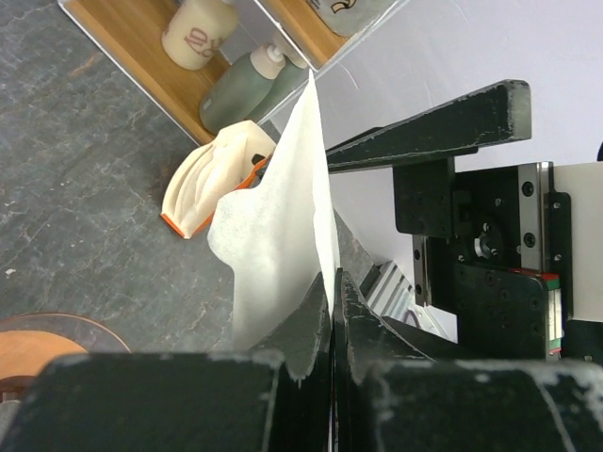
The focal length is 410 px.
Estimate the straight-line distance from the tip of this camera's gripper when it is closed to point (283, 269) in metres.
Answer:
0.02

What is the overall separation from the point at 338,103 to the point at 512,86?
2.167ft

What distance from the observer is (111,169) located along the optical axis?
1.834 feet

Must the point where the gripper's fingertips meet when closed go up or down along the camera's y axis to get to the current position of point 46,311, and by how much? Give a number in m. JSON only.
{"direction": "down", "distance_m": 0.071}

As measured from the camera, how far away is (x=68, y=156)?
0.53 m

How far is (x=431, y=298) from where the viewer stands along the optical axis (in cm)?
22.0

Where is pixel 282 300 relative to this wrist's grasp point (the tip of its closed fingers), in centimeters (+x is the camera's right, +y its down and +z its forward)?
(-1.9, 1.0, 0.8)

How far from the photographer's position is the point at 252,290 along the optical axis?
0.16 m

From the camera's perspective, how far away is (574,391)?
3.0 cm

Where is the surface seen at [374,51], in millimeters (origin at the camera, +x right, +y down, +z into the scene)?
(126, -300, 687)

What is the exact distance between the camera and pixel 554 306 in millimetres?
142

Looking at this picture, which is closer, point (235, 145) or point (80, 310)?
point (80, 310)

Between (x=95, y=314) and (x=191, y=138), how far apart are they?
30.5cm

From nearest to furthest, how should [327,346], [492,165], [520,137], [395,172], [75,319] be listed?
[327,346], [520,137], [395,172], [75,319], [492,165]

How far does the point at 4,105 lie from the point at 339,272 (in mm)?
534

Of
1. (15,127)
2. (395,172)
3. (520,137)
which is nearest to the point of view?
(520,137)

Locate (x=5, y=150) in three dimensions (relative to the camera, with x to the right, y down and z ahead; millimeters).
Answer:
(-331, -85, 486)

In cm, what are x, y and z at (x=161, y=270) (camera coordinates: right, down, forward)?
(-18.2, 5.9, 55.1)

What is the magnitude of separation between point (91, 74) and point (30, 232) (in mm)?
249

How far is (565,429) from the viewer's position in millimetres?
28

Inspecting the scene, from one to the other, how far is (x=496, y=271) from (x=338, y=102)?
0.66 metres

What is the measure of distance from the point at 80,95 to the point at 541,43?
0.65 meters

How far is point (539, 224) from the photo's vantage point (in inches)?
5.77

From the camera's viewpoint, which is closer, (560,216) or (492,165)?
(560,216)

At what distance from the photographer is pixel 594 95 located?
56.5 cm

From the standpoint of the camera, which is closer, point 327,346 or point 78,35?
point 327,346

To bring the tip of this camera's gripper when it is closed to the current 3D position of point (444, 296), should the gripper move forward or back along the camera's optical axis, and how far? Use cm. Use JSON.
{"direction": "forward", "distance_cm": 6.7}
